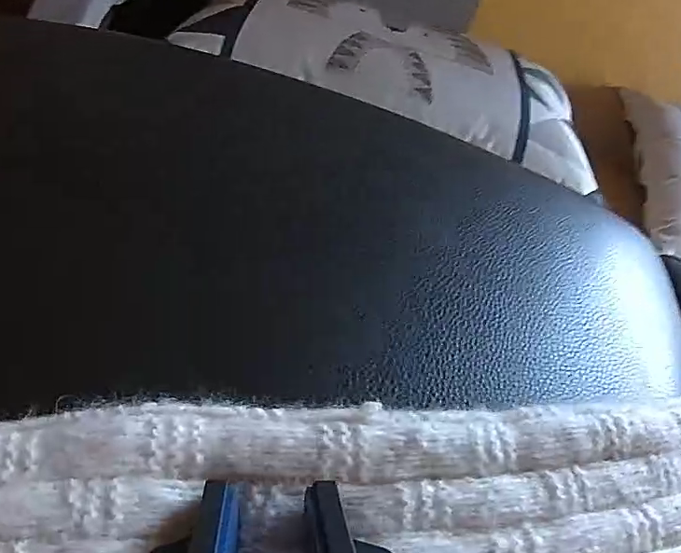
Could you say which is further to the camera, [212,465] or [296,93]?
[296,93]

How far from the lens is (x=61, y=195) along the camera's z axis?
18.4 cm

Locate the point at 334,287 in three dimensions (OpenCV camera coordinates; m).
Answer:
(-0.002, 0.004, 0.184)

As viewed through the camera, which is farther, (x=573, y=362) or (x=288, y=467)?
(x=573, y=362)

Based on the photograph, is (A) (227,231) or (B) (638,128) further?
(B) (638,128)

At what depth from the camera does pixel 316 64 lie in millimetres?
566

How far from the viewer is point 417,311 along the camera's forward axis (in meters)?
0.186

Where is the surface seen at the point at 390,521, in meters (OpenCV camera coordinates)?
(0.012, 0.053, 0.116)

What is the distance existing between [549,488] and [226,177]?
15.6cm

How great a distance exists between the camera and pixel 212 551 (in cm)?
8.6

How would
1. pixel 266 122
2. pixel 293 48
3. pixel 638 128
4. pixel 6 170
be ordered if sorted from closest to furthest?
pixel 6 170 → pixel 266 122 → pixel 293 48 → pixel 638 128

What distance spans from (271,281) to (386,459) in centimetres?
7.4

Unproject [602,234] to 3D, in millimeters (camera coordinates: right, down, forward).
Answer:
(130, -23, 263)

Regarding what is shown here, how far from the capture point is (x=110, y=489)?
0.108 metres

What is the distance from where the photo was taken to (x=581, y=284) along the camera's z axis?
226mm

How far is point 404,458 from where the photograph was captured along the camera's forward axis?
4.92 inches

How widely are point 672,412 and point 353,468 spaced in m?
0.103

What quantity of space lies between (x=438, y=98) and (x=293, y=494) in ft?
1.739

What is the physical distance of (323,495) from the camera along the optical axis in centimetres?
10.7

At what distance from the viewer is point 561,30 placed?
0.773 metres

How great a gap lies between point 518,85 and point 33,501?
647 millimetres

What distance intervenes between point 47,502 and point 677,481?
16.4 cm

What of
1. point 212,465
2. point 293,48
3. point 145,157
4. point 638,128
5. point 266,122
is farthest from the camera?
point 638,128
